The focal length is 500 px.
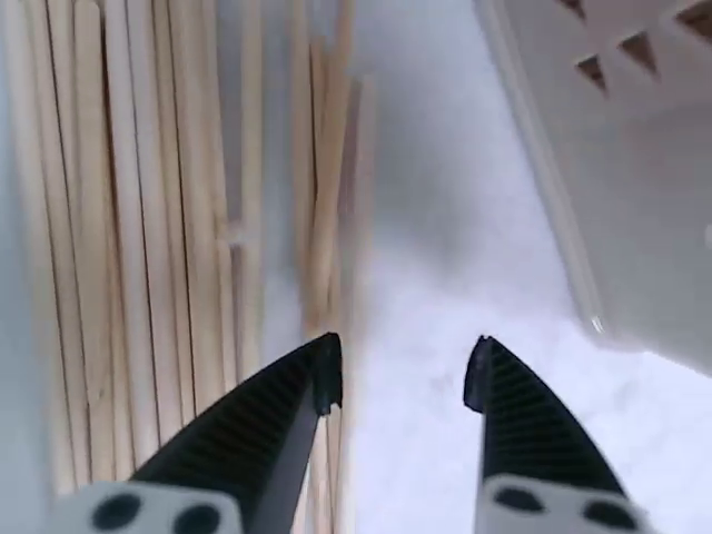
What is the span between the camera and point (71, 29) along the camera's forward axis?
0.123m

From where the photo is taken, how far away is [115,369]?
139 mm

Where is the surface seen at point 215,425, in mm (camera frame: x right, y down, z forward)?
(-29, 30, 95)

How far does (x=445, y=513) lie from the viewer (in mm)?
161

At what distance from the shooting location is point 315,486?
6.00 inches

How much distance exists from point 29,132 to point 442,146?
106 mm

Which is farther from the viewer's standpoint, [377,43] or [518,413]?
[377,43]

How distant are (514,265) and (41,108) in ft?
0.437

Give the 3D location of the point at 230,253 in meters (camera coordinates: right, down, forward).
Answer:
(-0.038, -0.004, 0.139)

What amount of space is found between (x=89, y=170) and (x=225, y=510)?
0.096 m

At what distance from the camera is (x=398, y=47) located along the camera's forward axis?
0.134 meters

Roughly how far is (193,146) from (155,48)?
0.99 inches

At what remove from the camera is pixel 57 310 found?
134mm

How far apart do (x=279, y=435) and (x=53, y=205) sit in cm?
8.7

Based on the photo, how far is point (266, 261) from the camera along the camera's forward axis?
5.54 inches

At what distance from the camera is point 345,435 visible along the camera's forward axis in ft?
0.498

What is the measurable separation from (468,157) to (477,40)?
0.031 metres

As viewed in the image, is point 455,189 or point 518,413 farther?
point 455,189

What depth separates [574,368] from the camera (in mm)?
159

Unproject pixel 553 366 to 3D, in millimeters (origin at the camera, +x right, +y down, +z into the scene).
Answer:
(58, 31, 158)
